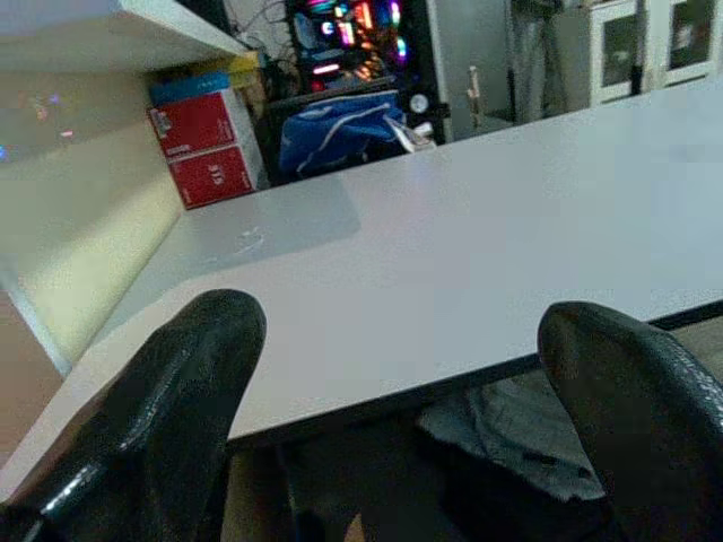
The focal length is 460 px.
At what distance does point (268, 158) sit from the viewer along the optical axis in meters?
1.041

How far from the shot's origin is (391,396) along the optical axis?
30.8cm

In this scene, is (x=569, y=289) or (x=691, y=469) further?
(x=569, y=289)

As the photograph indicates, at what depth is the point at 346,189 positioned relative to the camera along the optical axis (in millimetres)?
794

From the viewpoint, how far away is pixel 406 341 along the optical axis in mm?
357

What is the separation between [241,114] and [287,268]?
565 millimetres

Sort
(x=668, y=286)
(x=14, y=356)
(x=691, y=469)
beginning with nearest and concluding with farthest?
(x=691, y=469) < (x=668, y=286) < (x=14, y=356)

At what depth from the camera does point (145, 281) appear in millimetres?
594

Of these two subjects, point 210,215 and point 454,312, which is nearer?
point 454,312

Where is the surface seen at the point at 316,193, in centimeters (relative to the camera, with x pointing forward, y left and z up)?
(80.8, 8.3, 13.4)

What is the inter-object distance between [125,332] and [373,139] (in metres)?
0.628

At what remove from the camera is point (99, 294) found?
0.521 meters

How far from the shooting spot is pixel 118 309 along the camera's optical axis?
532 mm

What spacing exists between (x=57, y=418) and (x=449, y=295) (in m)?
0.334

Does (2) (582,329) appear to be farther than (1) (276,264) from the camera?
No

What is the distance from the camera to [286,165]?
96.1 cm

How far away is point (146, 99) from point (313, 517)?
889 millimetres

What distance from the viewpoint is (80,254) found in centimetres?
50.3

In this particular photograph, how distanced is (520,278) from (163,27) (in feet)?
1.403

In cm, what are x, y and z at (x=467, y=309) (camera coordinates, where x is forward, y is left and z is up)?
(37.7, -8.4, -3.3)

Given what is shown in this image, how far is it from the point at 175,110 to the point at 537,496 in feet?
2.987

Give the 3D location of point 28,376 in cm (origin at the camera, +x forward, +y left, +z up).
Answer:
(42.8, 31.5, -10.0)

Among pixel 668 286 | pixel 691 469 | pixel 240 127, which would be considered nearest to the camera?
pixel 691 469
